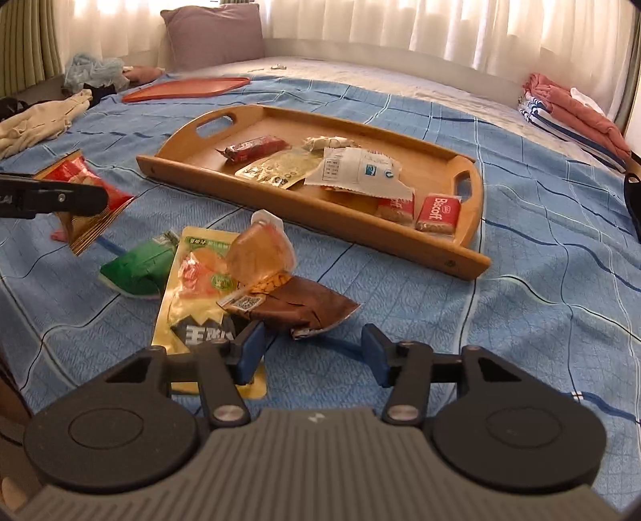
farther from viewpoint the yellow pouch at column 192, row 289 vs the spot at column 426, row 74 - The spot at column 426, row 74
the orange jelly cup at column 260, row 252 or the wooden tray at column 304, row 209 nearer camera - The orange jelly cup
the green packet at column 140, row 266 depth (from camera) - 17.3cm
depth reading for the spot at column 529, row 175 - 42.2cm
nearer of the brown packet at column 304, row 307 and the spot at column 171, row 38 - The brown packet at column 304, row 307
